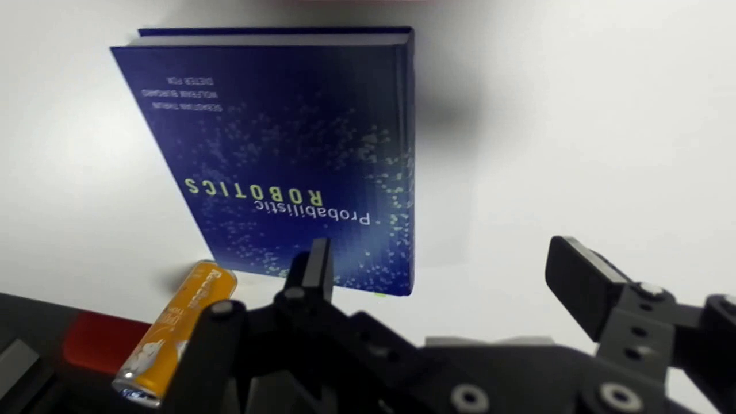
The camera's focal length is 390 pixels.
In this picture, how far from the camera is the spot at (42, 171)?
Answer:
441mm.
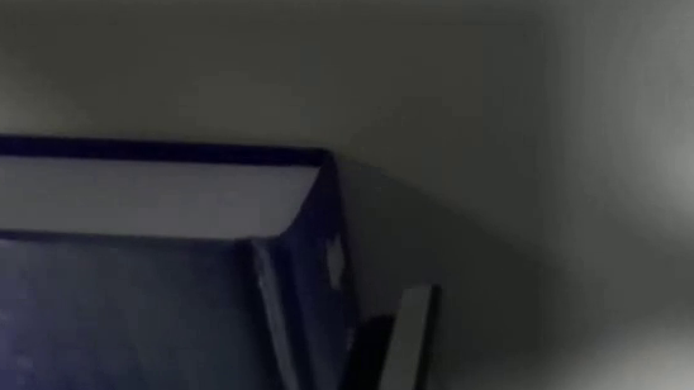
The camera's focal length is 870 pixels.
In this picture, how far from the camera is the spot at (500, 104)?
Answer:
159mm.
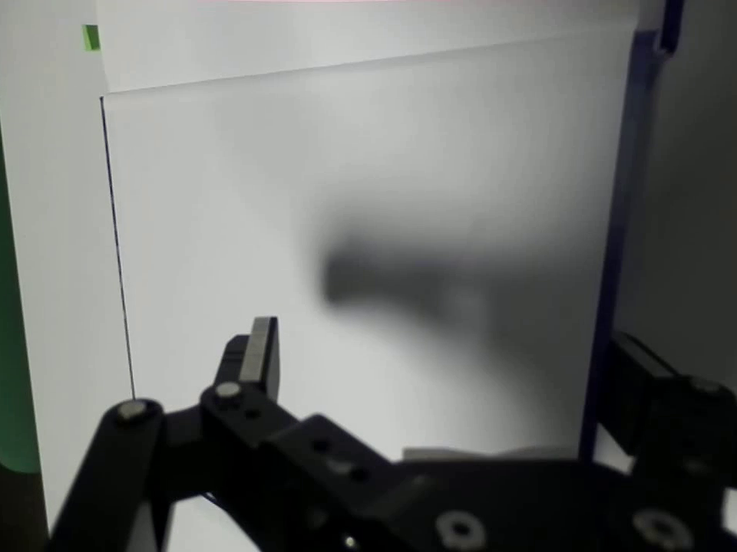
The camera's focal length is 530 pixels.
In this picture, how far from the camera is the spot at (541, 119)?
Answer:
152mm.
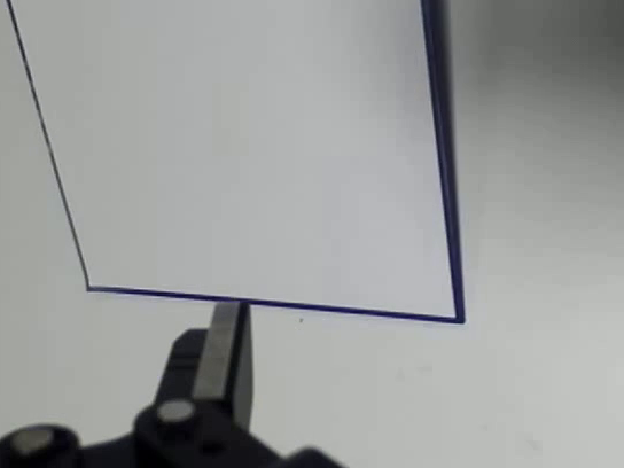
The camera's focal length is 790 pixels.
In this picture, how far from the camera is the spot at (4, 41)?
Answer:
470mm.
